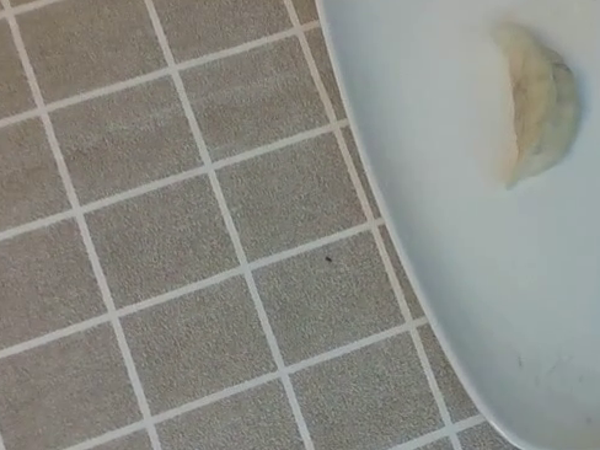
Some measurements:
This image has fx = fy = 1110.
In this image, the depth of pixel column 232, row 47 is roughly 16.3 inches.
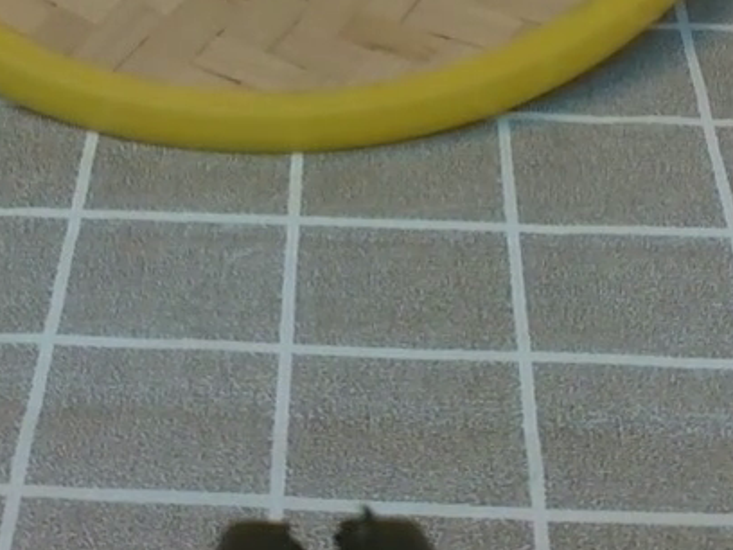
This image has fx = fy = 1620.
In this image, the depth of pixel column 252, row 423 is roughly 12.1 inches.
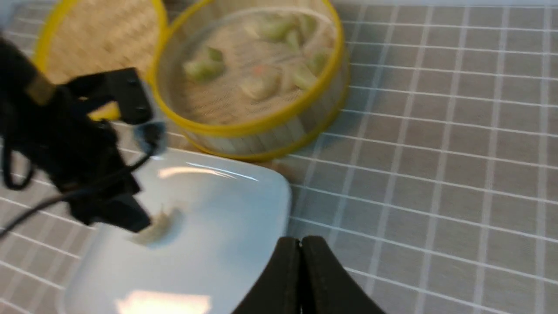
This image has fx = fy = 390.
In this image, the depth of pixel column 271, row 95 is roughly 20.1 inches.
